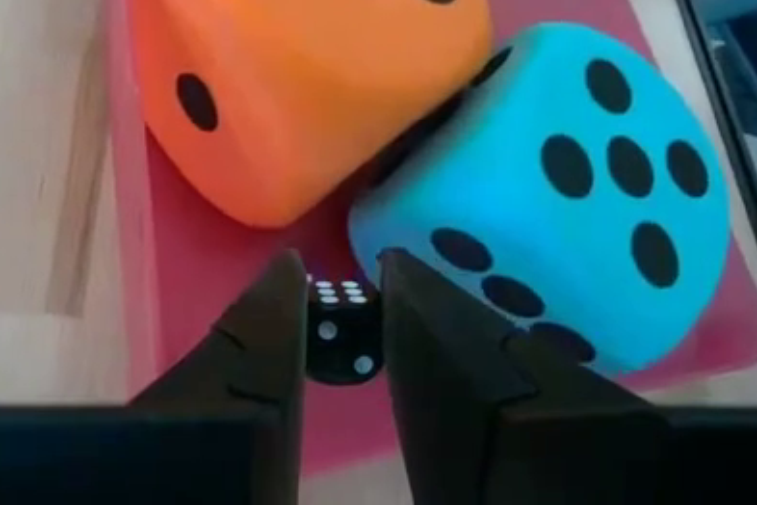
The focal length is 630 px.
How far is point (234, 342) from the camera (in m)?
0.070
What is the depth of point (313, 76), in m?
0.147
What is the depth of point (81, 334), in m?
0.174
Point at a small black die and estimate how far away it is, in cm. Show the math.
Pixel: (341, 336)
Endpoints: (344, 280), (344, 384)
Apparent span = 384 - 280 = 104 px
Real span ~ 1.7 cm
Distance from the camera = focal length * real span / apparent span = 630 * 1.7 / 104 = 10.3 cm
